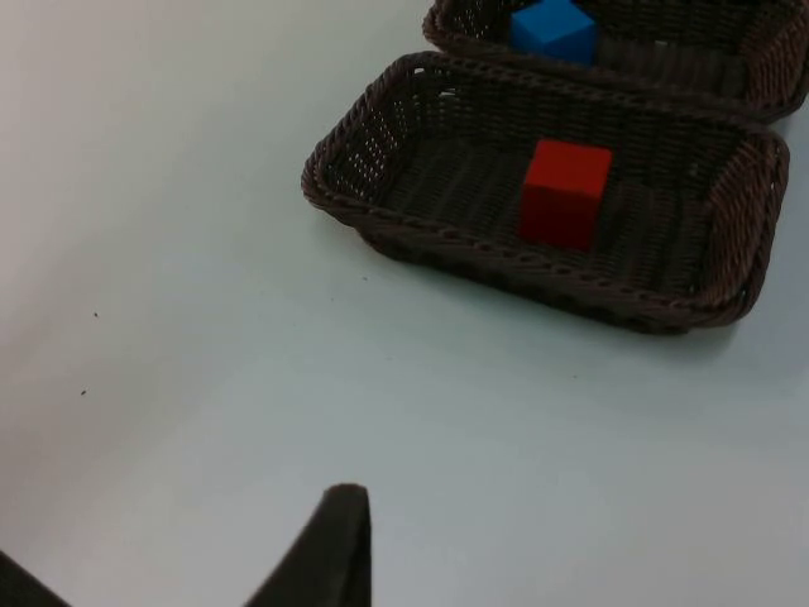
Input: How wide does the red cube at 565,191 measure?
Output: 4.9 cm
